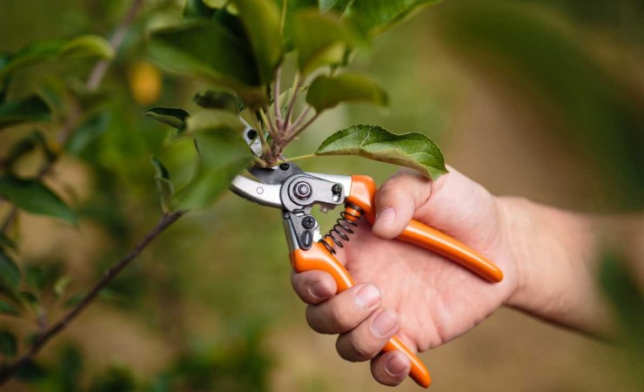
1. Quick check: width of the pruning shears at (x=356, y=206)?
About 6.5 cm.
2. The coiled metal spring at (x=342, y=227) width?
About 1.3 cm.
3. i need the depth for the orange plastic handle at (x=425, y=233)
About 58.9 cm.
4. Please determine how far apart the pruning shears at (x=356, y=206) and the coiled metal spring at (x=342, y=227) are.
About 1.6 cm.
